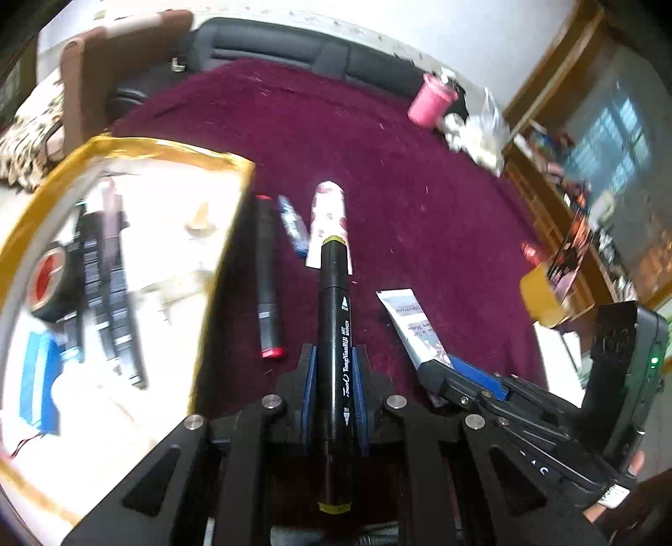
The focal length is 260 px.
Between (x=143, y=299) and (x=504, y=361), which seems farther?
(x=504, y=361)

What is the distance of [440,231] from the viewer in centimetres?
31.7

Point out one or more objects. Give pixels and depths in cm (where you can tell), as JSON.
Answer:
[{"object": "crumpled clear bag", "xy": [483, 135]}, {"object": "yellow box", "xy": [542, 303], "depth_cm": 29.8}, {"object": "dark sofa", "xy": [294, 46]}, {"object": "maroon cloth", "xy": [420, 189], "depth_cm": 35.8}, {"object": "red-capped marker", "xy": [268, 277], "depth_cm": 18.1}, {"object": "black art marker", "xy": [334, 336], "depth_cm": 11.5}]

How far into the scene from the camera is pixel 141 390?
4.37 inches

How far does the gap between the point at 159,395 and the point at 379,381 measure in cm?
12.5

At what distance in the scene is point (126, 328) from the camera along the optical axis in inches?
4.36

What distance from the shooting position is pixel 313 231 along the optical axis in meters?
0.224

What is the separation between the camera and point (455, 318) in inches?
9.65

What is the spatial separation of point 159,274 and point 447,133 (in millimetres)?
744

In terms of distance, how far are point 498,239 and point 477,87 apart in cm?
173.0

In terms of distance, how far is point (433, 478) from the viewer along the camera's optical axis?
0.145 ft

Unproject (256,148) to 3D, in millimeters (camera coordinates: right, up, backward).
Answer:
(-95, 165, -277)

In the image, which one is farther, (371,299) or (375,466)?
(371,299)

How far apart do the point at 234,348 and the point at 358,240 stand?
155mm

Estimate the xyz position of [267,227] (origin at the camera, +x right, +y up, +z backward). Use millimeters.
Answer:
(-55, 46, -204)

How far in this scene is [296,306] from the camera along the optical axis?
191 mm

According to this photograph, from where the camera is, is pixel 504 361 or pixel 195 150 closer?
pixel 195 150

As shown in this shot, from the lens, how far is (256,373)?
15.5 centimetres
